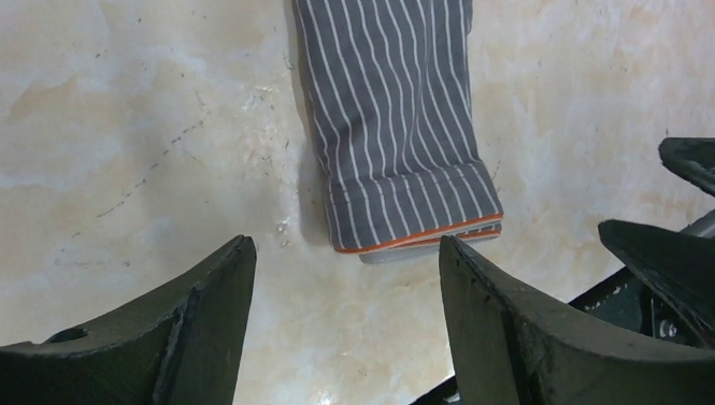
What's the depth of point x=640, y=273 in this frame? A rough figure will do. 0.20 m
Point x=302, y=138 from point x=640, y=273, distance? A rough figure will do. 0.15 m
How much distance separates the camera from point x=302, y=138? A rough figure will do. 0.19 m
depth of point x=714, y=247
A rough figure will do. 0.20 m
